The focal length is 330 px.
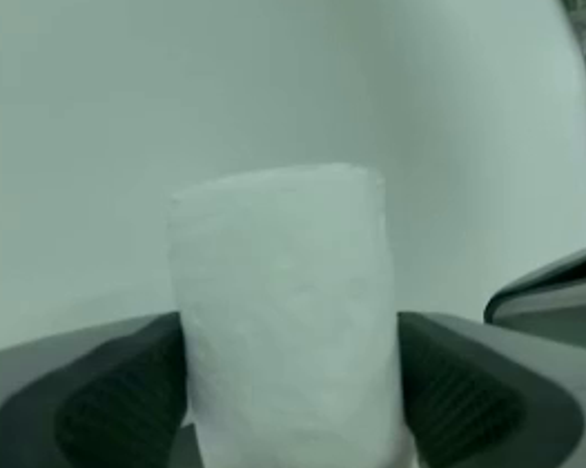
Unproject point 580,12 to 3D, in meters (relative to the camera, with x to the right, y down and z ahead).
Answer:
(2.614, -1.811, 2.017)

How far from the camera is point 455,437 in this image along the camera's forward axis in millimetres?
67

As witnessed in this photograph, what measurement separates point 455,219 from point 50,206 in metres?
0.326

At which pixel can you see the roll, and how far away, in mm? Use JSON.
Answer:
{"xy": [288, 368], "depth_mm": 74}

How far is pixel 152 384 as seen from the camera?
76 millimetres

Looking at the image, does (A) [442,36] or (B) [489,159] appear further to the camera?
(B) [489,159]

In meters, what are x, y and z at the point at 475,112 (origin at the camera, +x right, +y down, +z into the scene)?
(0.227, -0.141, 0.365)

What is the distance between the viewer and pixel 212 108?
0.493 feet

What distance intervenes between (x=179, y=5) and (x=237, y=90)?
2.05 inches

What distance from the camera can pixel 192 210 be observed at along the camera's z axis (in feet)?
0.252

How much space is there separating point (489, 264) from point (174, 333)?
39.7 centimetres

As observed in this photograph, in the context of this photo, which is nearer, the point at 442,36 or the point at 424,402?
the point at 424,402

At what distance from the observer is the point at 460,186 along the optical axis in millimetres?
325

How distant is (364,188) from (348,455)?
6.7 centimetres

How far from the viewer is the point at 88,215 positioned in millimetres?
122

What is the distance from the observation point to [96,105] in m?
0.118

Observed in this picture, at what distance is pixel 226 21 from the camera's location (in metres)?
0.151

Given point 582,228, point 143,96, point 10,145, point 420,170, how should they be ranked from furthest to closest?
1. point 582,228
2. point 420,170
3. point 143,96
4. point 10,145
